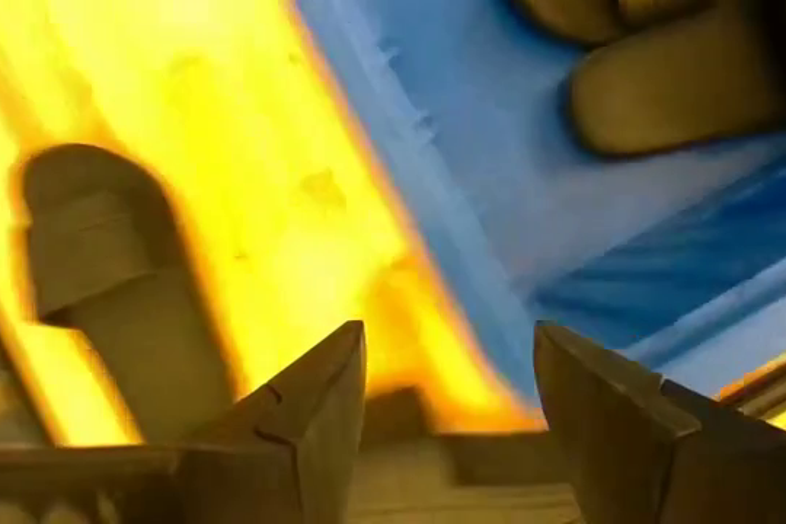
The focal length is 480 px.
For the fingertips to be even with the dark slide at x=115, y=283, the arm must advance 17.4 centimetres.
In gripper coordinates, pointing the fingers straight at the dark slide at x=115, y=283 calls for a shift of 19.9 centimetres left and 6.1 centimetres down.
